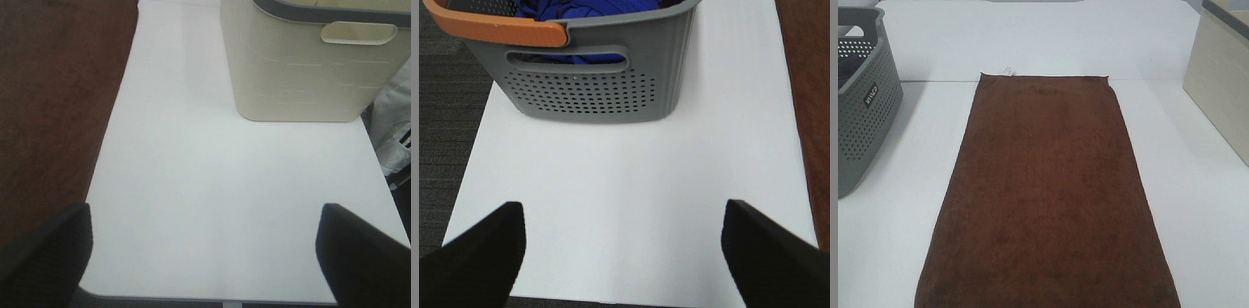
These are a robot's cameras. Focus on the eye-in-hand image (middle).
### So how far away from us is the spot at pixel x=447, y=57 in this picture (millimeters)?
1469 millimeters

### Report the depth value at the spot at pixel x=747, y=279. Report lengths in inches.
4.0 inches

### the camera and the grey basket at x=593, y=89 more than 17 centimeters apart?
Yes

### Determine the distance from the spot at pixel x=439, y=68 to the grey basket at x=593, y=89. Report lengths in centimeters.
136.8 centimeters

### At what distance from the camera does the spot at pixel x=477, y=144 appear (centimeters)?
43.6 centimeters

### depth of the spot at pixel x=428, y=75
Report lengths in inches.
56.1 inches

